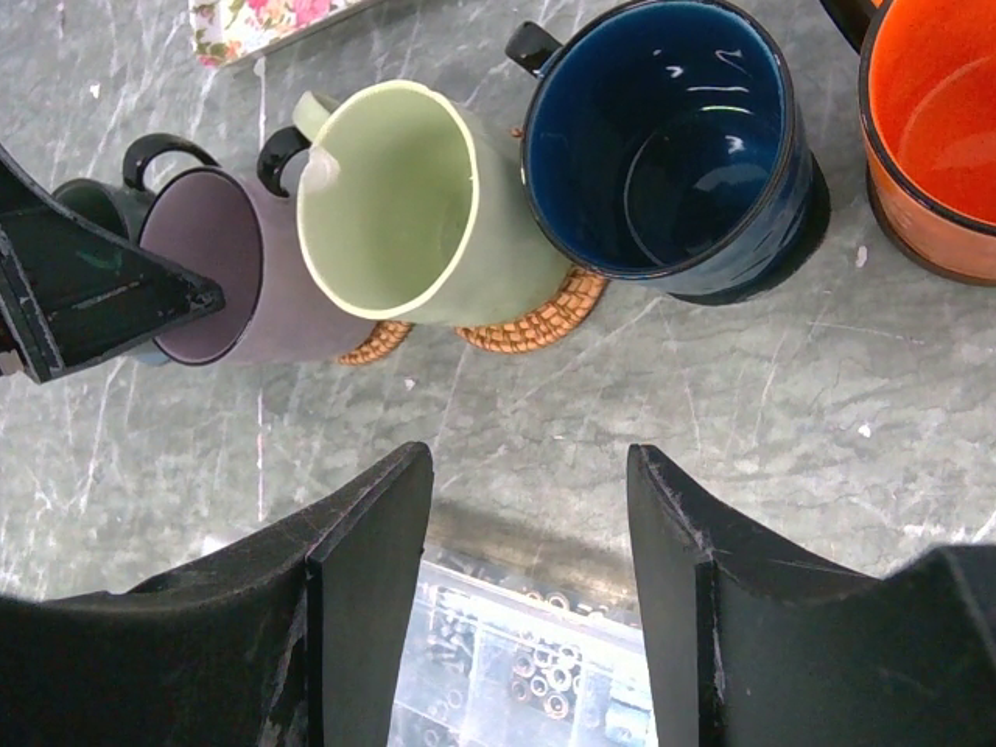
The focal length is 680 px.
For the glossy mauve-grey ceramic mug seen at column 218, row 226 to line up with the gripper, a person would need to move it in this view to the right.
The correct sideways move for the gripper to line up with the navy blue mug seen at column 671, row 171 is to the right.
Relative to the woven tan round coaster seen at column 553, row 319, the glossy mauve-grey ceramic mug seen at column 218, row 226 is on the left in the image.
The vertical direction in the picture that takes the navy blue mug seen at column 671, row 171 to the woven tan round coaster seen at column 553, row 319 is down.
